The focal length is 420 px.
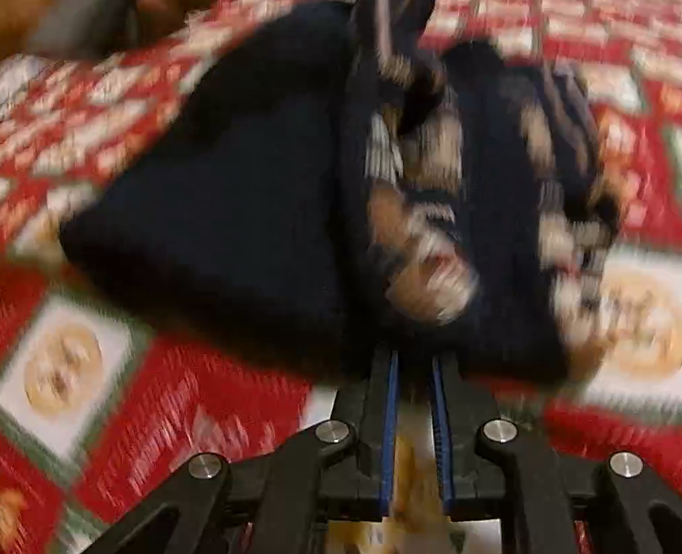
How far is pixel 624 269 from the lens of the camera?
15.4cm

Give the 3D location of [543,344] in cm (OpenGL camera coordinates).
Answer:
(6.2, -2.2, -11.7)

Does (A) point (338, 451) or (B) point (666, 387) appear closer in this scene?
(A) point (338, 451)

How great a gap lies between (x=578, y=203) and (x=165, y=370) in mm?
186

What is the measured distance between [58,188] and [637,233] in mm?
414

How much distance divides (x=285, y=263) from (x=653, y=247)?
0.17 metres

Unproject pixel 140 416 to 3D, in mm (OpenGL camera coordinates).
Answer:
(-80, -55, -142)

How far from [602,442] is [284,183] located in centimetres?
14.8

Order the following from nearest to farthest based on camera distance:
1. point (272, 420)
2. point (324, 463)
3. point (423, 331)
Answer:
point (324, 463) → point (423, 331) → point (272, 420)

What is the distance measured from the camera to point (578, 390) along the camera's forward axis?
12.1cm

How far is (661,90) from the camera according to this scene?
0.26 metres

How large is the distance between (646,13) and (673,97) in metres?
0.46

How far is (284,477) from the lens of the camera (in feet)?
0.22

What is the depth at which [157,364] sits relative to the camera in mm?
157

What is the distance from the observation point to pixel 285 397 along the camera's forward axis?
14.1cm

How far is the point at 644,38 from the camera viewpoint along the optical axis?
0.36m

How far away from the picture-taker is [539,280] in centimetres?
12.4

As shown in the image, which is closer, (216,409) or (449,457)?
(449,457)

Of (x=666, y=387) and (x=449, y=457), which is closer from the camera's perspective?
(x=449, y=457)

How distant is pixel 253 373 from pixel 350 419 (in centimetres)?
7.1

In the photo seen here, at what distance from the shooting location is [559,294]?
11.9 centimetres

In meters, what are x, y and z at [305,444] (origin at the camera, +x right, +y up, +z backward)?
(-0.008, -0.033, -0.076)

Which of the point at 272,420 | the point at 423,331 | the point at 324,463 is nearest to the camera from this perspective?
the point at 324,463
